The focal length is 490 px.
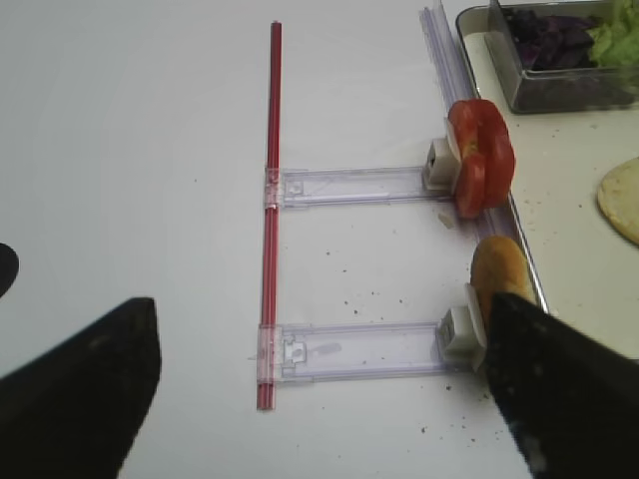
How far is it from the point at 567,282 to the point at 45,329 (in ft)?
1.219

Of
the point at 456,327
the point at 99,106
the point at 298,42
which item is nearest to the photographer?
the point at 456,327

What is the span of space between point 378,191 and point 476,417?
0.183 m

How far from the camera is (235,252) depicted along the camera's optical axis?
1.236ft

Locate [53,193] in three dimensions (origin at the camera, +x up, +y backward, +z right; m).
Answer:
(0.020, -0.414, -0.224)

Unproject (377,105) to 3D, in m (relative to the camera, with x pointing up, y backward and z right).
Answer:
(0.104, -0.458, 0.054)

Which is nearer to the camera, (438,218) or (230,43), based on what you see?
(438,218)

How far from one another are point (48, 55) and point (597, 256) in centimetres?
54.5

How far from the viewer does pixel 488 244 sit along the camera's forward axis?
11.32 inches

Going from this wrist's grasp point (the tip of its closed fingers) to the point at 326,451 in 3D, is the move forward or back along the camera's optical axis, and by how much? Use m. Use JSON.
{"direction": "forward", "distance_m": 0.178}

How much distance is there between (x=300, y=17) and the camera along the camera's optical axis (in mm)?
533

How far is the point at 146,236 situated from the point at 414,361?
22.5 cm

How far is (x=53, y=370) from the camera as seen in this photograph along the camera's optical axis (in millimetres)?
82

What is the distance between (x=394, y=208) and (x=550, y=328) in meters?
0.300

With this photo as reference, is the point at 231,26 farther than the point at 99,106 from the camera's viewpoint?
Yes

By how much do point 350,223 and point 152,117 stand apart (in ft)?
0.714

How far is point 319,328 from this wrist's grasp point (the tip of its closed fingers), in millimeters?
226

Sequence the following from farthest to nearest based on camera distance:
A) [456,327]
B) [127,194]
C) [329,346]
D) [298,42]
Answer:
[298,42]
[127,194]
[329,346]
[456,327]

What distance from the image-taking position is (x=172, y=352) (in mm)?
336

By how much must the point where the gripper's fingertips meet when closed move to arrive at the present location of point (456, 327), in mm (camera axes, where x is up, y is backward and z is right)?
(-38, -172, 80)

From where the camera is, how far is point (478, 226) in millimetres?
383

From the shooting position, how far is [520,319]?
0.100 metres

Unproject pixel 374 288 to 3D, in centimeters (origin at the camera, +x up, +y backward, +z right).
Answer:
(-5.3, -35.8, 4.0)

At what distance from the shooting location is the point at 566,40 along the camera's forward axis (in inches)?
17.34

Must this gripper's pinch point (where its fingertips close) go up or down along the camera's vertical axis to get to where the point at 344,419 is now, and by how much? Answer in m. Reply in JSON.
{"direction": "down", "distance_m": 0.100}

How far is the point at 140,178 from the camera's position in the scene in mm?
419

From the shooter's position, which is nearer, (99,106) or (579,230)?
(579,230)
